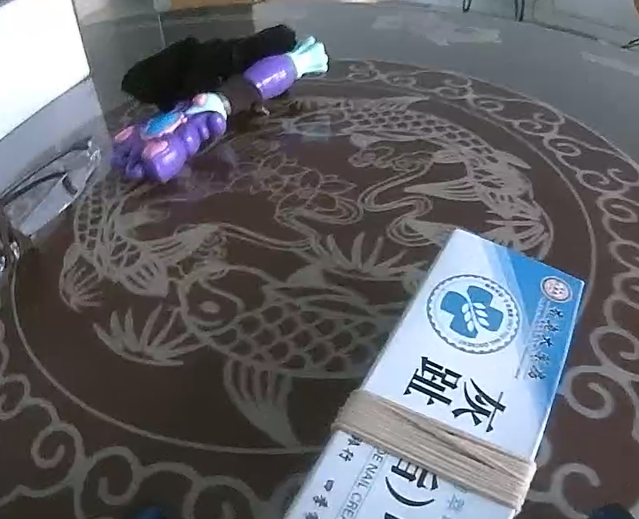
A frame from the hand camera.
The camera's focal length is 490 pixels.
**Question:** What's the range from the camera to the point at (169,361)?
A) 18.9 cm B) 9.1 cm C) 27.3 cm D) 13.1 cm
**Answer:** D) 13.1 cm

**Question:** Compute the depth of the point at (221,338) in camera coordinates.
A) 25.8 cm B) 13.5 cm
**Answer:** B) 13.5 cm

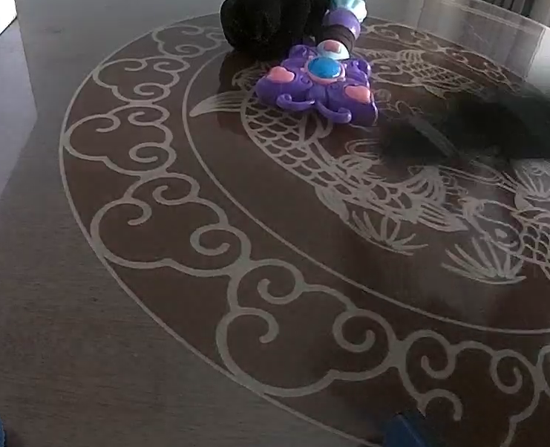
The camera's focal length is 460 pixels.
**Question:** What's the range from the camera to the point at (145,244)?
A) 14.1 cm B) 27.6 cm
**Answer:** A) 14.1 cm

**Question:** Compute the depth of the point at (464,214) in camera coordinates.
A) 17.5 cm B) 8.7 cm
**Answer:** A) 17.5 cm

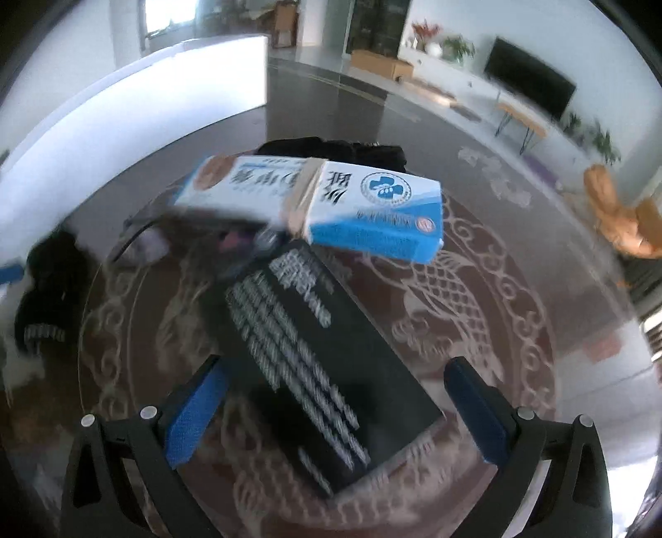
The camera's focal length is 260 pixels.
**Question:** What's the range from the camera to the point at (214,410)?
A) 7.9 cm B) 5.2 cm
**Answer:** A) 7.9 cm

**Question:** Compute the depth of the point at (203,117) in camera coordinates.
A) 30.7 cm B) 19.1 cm
**Answer:** B) 19.1 cm

